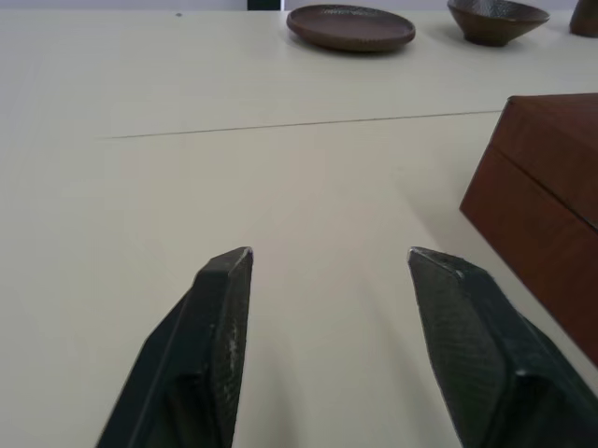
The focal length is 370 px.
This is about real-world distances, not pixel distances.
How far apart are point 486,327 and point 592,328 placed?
0.499 ft

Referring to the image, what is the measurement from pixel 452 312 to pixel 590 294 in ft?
0.469

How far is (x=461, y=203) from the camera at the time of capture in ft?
0.819

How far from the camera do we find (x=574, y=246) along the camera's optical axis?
0.175 meters

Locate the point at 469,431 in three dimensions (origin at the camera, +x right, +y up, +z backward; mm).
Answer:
(31, -39, -67)

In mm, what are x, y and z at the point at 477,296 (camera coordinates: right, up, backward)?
(33, -14, -68)

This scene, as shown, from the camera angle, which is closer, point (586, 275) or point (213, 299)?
point (213, 299)

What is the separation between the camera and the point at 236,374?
0.074 meters

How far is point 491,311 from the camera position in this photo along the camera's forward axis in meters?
0.064

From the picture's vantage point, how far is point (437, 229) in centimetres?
24.0

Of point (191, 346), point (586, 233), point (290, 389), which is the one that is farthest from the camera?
point (586, 233)

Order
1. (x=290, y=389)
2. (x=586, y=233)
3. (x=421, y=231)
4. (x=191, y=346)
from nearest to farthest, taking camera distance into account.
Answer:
(x=191, y=346), (x=290, y=389), (x=586, y=233), (x=421, y=231)

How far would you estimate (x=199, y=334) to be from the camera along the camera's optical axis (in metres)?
0.061

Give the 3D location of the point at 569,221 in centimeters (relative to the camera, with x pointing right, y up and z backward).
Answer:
(13.3, 0.0, -17.7)

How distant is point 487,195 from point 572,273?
0.067 m

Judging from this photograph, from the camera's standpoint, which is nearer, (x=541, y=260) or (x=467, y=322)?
(x=467, y=322)

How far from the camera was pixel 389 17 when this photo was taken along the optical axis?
559 mm

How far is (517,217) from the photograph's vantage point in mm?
207

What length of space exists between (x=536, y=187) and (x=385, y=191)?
9.5 cm

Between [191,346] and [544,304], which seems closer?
[191,346]

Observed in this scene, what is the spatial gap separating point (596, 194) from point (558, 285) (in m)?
0.049

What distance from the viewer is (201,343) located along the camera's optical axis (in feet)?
0.197
